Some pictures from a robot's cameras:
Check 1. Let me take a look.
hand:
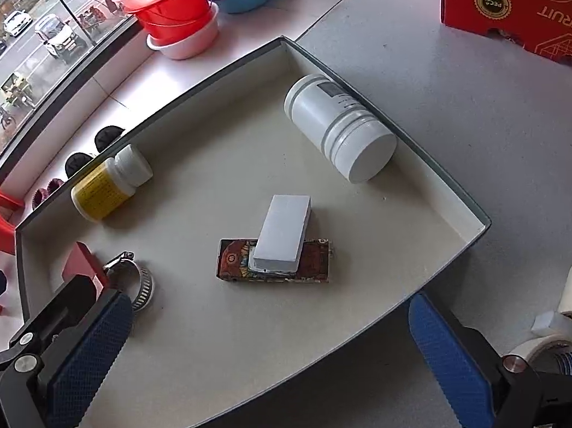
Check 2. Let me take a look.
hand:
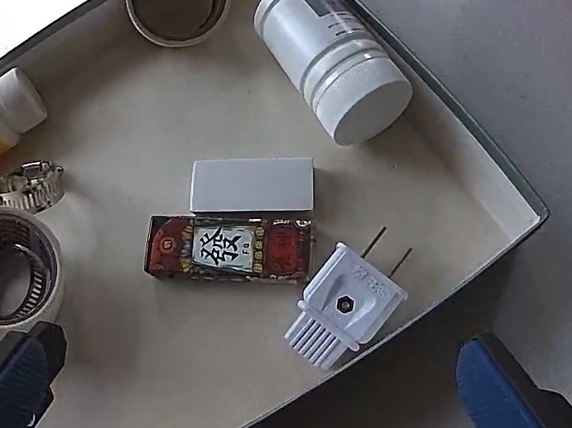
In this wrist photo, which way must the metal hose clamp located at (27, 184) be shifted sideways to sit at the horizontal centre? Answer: right
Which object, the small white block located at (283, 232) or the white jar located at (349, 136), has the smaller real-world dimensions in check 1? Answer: small white block
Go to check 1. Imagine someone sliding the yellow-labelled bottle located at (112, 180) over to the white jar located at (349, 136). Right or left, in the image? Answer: right
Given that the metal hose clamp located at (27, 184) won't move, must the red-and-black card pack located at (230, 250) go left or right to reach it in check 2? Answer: left
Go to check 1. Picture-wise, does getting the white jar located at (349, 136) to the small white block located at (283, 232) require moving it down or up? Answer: down
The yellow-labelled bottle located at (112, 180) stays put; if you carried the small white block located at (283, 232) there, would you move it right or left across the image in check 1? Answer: left
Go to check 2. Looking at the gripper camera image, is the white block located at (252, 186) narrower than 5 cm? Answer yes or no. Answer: Yes.
